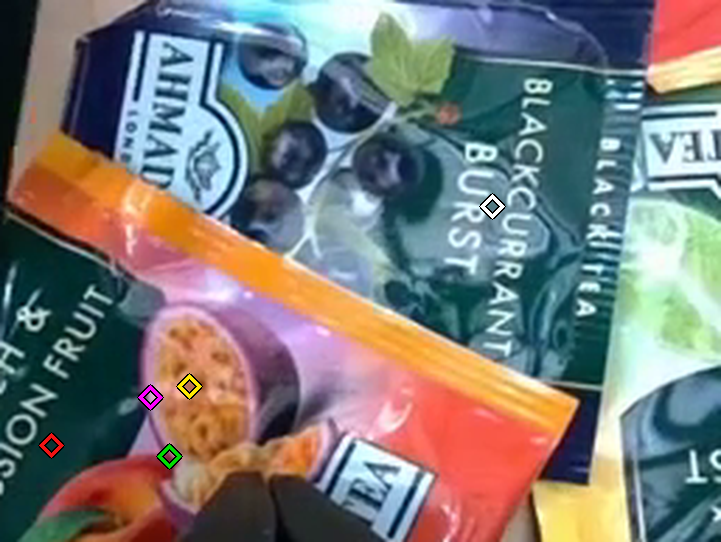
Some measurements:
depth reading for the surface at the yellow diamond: 0.11 m
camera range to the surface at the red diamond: 0.11 m
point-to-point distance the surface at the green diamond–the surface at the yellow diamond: 0.01 m
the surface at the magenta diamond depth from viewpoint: 0.11 m
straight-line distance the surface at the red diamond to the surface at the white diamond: 0.06 m
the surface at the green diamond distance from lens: 0.11 m
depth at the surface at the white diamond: 0.12 m
